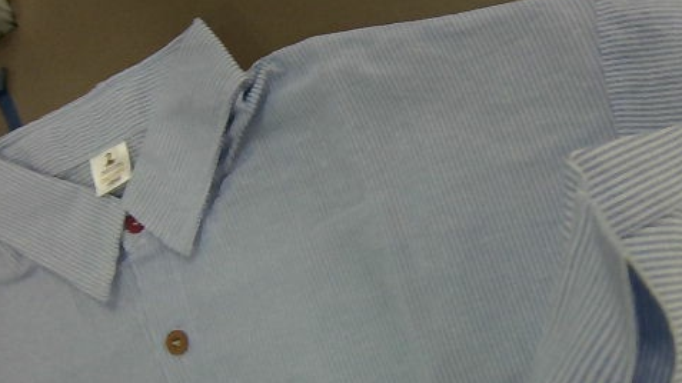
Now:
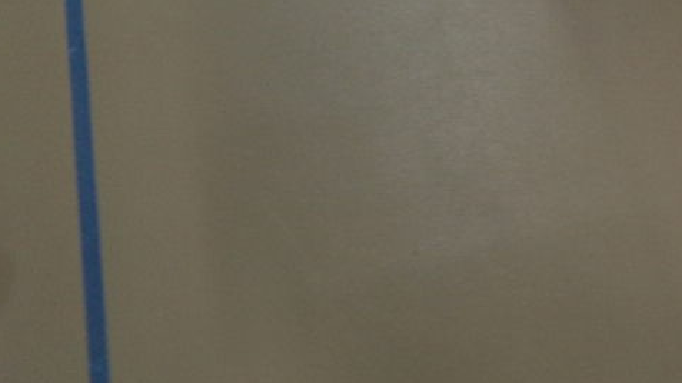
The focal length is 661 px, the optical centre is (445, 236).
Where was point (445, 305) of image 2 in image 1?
out of view
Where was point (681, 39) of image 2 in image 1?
out of view
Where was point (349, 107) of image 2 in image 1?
out of view
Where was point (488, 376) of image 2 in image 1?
out of view
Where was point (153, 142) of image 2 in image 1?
out of view
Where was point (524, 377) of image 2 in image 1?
out of view
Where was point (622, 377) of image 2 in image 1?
out of view
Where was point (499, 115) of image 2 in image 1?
out of view
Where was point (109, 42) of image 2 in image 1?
out of view
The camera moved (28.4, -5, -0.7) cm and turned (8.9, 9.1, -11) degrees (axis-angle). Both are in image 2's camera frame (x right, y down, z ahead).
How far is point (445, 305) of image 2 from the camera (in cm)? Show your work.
In image 1: out of view, so can't triangulate
Depth ≈ 30.5 cm
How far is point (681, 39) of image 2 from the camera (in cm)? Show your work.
In image 1: out of view, so can't triangulate
Depth ≈ 32.6 cm
